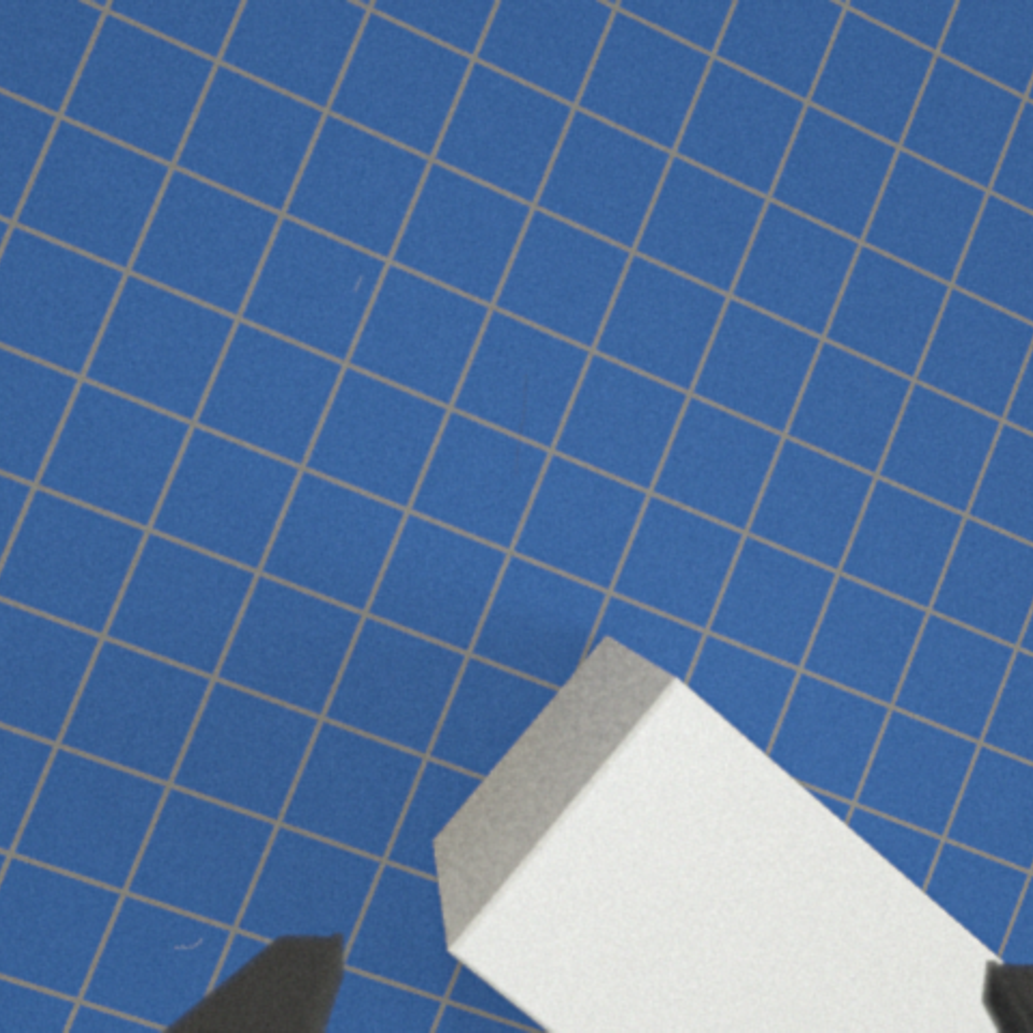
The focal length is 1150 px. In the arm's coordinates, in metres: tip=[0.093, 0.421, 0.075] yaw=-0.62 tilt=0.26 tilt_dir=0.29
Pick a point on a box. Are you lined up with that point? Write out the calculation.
Box: at (685, 883)
Spot straight below the gripper: (519, 724)
Gap right in the picture: about 0.019 m
Gap up in the picture: about -0.012 m
Picture right, in the arm's axes = (cos(yaw), sin(yaw)) = (cos(-0.62), sin(-0.62)) = (0.814, -0.581)
Picture up, in the arm's axes = (-sin(yaw), cos(yaw)) = (0.581, 0.814)
Move = gap right * picture right + gap up * picture up = 0.019 * (0.814, -0.581) + (-0.012) * (0.581, 0.814) = (0.008, -0.021) m
New position = tip + move = (0.093, 0.421) + (0.008, -0.021) = (0.101, 0.400) m
Length of the move = sqrt(0.008^2 + (-0.021)^2) = 0.022 m
Lined up (within 0.02 m)? 0.022 >= 0.02, so no
